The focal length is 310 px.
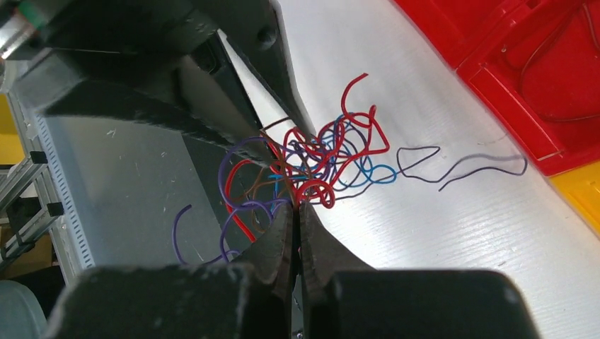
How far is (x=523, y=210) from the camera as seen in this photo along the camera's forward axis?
284 millimetres

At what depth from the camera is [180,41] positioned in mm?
139

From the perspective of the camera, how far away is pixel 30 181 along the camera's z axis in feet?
2.302

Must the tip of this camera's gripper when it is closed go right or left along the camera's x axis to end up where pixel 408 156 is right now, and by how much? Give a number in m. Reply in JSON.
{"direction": "right", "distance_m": 0.118}

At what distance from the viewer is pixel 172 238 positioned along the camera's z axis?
1.627 ft

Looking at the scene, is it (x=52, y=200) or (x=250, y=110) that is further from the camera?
(x=52, y=200)

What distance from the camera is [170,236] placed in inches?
19.61

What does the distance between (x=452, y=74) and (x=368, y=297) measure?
332 millimetres

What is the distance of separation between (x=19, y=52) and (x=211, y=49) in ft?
1.259

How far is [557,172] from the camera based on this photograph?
0.242m

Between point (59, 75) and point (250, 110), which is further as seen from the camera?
point (250, 110)

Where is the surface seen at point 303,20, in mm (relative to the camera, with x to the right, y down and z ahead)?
(4, -188, 377)

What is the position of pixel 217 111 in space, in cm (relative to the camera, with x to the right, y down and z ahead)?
(-4.4, -3.2, 16.1)

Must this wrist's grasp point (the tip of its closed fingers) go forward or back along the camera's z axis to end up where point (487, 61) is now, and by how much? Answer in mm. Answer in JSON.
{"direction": "forward", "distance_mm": 104}

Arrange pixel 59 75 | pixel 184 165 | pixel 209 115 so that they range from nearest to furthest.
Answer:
pixel 59 75
pixel 209 115
pixel 184 165

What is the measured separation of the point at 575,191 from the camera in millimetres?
237

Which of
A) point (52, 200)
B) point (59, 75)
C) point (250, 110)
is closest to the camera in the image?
point (59, 75)

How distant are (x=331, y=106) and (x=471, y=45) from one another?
15.7 centimetres

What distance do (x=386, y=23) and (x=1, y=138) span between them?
103.2 centimetres

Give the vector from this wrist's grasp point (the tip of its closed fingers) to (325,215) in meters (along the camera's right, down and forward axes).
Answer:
(0.031, 0.035, 0.224)

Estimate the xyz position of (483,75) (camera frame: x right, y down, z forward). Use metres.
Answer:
(0.157, -0.083, 0.259)

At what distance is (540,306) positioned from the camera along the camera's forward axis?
28.1 cm

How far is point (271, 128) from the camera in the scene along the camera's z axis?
0.403 meters

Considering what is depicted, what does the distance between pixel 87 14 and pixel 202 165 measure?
1.259 ft

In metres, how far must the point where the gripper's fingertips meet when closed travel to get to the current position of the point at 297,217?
0.027

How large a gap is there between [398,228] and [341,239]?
0.226 ft

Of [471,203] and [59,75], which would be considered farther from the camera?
[471,203]
